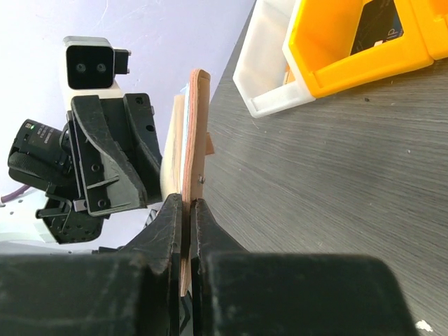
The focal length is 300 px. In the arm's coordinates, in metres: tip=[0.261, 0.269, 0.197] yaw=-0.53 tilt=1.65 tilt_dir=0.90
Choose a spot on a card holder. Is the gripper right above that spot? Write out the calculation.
Card holder: at (199, 126)
Where the gripper would land: (413, 292)
Error right in the picture ≈ 0.040 m (measured in the arm's xy plane; from this camera angle, the point appears left of the landing spot)
Error up in the picture ≈ 0.003 m
Picture right, in the arm's axes = (cos(yaw), sin(yaw)) = (cos(-0.53), sin(-0.53)) = (0.863, -0.506)
Picture up, in the arm's axes = (-sin(yaw), cos(yaw)) = (0.506, 0.863)
Move = error right × picture right + error up × picture up = 0.040 × (0.863, -0.506) + 0.003 × (0.506, 0.863) = (0.036, -0.018) m
Target = tip + move = (0.261, 0.269) + (0.036, -0.018) = (0.297, 0.251) m
Distance to move = √(0.036² + (-0.018)²) = 0.040 m
Lined up (within 0.02 m)? 0.040 ≥ 0.02, so no
